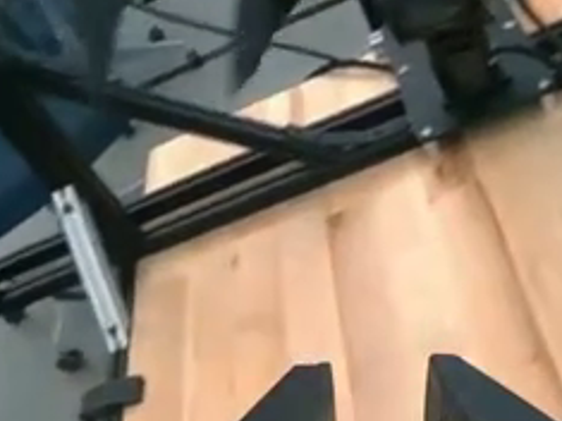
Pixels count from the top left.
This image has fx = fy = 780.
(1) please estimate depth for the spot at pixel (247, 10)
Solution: about 28.3 centimeters
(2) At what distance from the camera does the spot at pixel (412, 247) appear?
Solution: about 62.2 centimeters
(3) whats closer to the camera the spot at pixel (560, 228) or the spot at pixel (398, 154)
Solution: the spot at pixel (560, 228)
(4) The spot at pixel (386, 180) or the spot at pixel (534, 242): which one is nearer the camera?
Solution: the spot at pixel (534, 242)
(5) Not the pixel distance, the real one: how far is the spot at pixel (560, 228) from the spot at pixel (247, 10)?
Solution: about 37.0 centimeters
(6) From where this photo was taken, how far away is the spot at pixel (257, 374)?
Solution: about 59.9 centimeters
